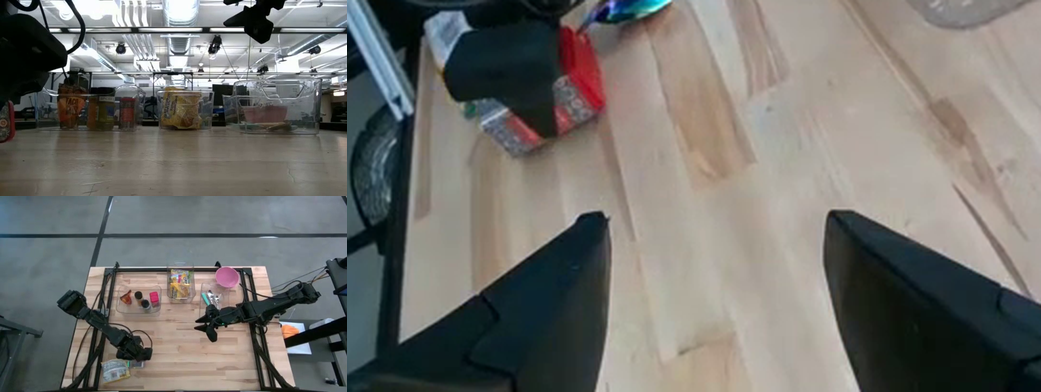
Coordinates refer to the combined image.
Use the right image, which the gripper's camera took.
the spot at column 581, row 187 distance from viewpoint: 427 mm
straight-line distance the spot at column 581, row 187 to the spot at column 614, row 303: 92 mm
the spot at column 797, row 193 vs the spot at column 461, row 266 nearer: the spot at column 797, row 193
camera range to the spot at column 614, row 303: 372 mm
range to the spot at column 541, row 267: 85 mm
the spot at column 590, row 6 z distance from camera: 527 mm
